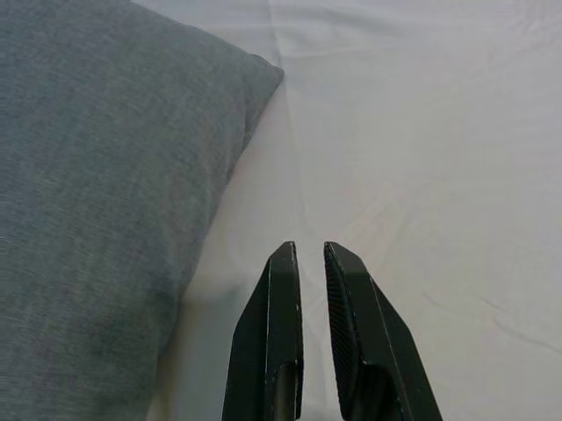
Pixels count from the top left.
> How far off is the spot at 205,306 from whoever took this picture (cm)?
18.2 cm.
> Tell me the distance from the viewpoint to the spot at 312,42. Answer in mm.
309 mm.
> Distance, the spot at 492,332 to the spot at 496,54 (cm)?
20.1 cm.
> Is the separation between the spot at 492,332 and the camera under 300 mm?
Yes.
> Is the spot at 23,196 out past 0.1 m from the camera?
Yes.
